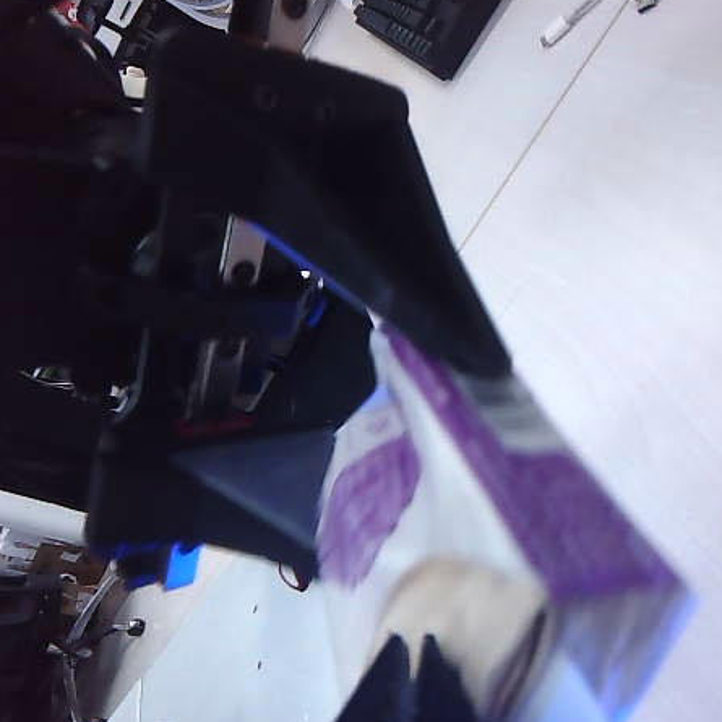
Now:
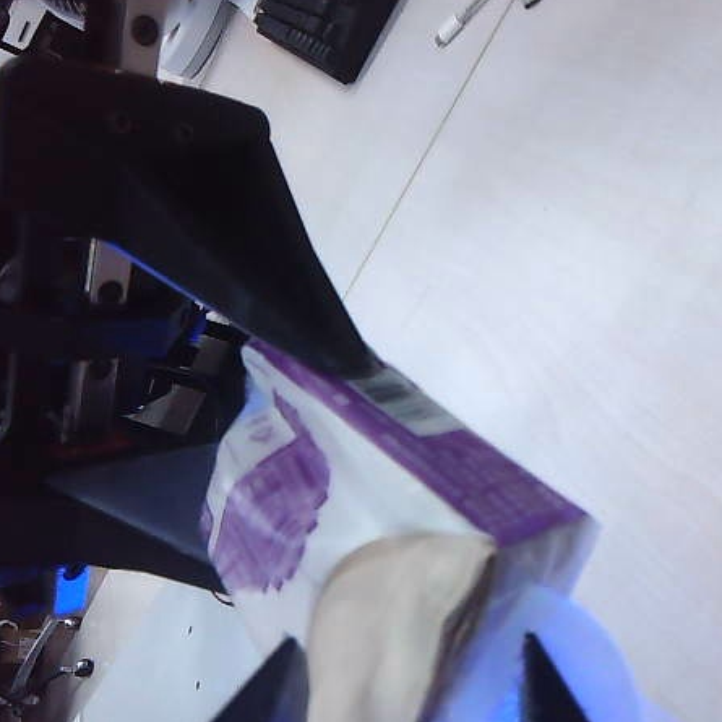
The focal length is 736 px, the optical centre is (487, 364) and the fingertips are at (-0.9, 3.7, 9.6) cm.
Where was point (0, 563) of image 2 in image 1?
[123, 535]
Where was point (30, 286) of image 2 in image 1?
[166, 261]
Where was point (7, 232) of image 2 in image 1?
[148, 207]
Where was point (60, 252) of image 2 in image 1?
[193, 228]
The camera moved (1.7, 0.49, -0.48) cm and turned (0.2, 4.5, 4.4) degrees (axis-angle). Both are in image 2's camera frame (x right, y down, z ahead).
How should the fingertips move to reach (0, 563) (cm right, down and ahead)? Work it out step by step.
Same point in image 1: (123, 535)
Lens distortion: small
With the camera's turn undone = (123, 535) rotated by (-0.2, -4.5, -4.4) degrees = (63, 576)
Shift in x = 63 − 0 = 63 px
Pixels from centre = 63 − 487 = -424 px
Depth = (focal length × move right − pixels from centre × move ahead) ÷ shift = (736 × 1.7 − (-424) × (-0.48)) ÷ 63 = (1251.2 − 203.52) ÷ 63 = 1047.68 ÷ 63 = 16.6 cm
Right of the camera = (x − centre x) × depth ÷ focal length = (0 − 487) × 16.6 ÷ 736 = -11.0 cm
Down from the camera = (y − centre y) × depth ÷ focal length = (563 − 364) × 16.6 ÷ 736 = 4.5 cm
Offset = (right, down, depth) − fingertips = (-11.0, 4.5, 16.6) − (-0.9, 3.7, 9.6) = (-10.1, 0.8, 7.0) cm
Between the fingers? no
